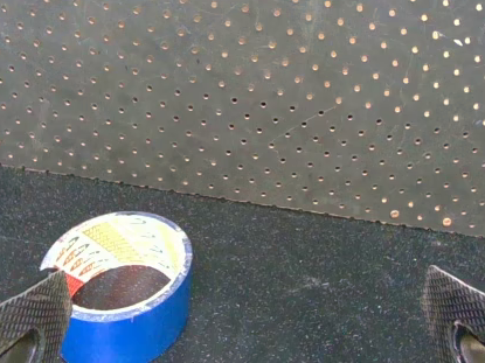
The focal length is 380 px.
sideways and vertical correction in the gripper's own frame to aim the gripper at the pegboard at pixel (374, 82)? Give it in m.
right 0.102 and down 0.023

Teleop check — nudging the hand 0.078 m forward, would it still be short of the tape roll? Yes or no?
yes

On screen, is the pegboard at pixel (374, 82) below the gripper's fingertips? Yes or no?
no

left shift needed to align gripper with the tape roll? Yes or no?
yes

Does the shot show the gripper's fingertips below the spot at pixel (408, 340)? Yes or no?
no

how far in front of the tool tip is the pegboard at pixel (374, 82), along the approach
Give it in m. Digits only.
0.241

